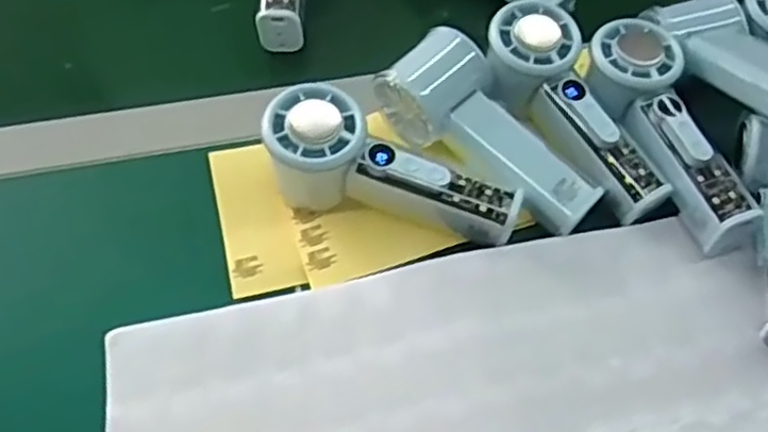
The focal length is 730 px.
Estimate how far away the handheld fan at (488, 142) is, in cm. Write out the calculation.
Edge pixels: (405, 54), (563, 235)
True size: about 15.1 cm
Size in pixels = sqrt((563 - 405)^2 + (235 - 54)^2) = 240 px
Depth = focal length * true size / size in pixels = 730 * 15.1 / 240 = 45.9 cm
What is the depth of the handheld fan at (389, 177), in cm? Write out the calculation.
Edge pixels: (265, 109), (505, 244)
True size: about 16.5 cm
Size in pixels = sqrt((505 - 265)^2 + (244 - 109)^2) = 275 px
Depth = focal length * true size / size in pixels = 730 * 16.5 / 275 = 43.8 cm
